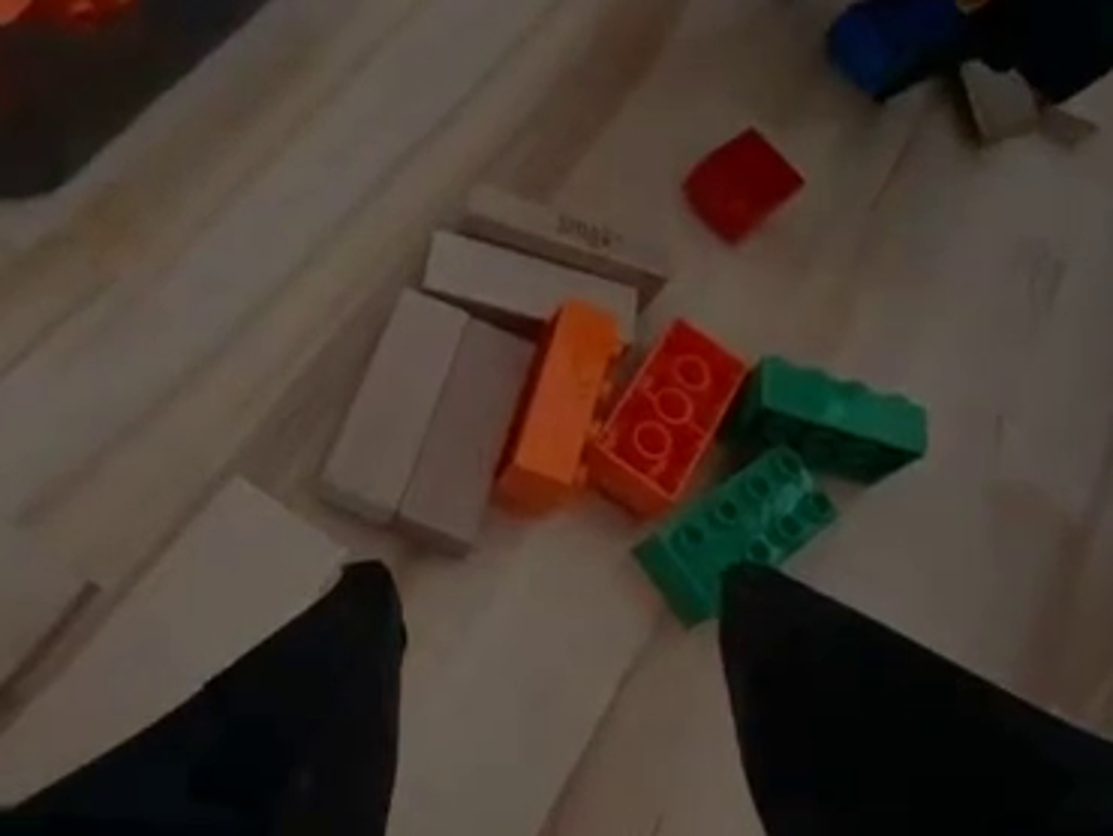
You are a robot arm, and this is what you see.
Q: With image x growing to the right, if the target is the orange brick at pixel column 539, row 479 and the gripper is at the green brick at pixel column 765, row 509, is the error (target x minus gripper x) negative or positive?
A: negative
Q: Which side of the small red cube brick at pixel column 747, row 181, right or left from the camera's view, is farther from the plain tan wooden block at pixel column 524, row 227 for a hand to reach in?
A: right
Q: To hold on to the green brick at pixel column 765, row 509 with a single half-width crop, which side should I cut away, right or left?
A: left
